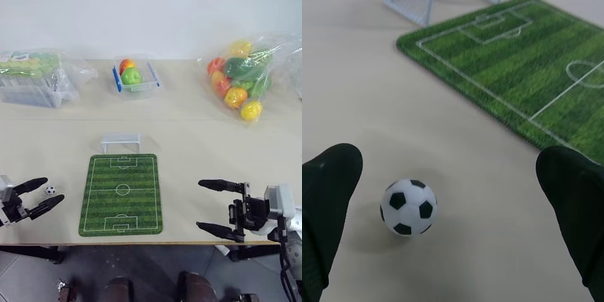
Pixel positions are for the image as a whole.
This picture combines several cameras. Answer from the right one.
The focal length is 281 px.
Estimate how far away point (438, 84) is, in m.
0.188
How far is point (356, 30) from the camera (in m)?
0.226
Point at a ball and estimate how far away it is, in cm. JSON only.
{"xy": [408, 206], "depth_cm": 10.4}
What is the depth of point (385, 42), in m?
0.219
